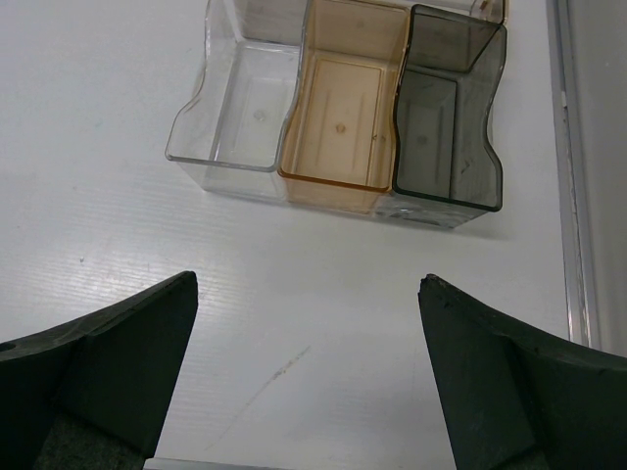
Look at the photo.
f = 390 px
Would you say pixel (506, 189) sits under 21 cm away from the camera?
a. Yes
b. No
b

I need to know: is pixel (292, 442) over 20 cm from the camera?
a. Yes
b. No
a

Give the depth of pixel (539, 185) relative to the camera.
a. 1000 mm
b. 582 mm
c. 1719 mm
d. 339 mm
d

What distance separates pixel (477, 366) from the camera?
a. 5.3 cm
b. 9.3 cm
b

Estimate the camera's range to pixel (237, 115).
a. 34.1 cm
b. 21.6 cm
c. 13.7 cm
a

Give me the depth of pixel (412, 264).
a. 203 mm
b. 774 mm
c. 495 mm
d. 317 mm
d

